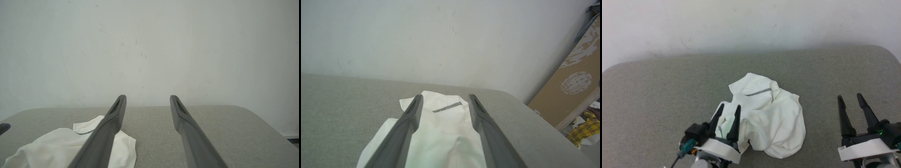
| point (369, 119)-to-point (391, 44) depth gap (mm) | 227 |
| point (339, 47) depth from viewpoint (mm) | 395 |
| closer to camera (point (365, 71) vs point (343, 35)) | point (343, 35) |
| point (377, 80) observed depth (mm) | 353 |
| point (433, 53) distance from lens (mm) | 512 |
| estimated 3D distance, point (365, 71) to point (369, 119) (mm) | 331 |
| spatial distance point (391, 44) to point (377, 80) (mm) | 168 |
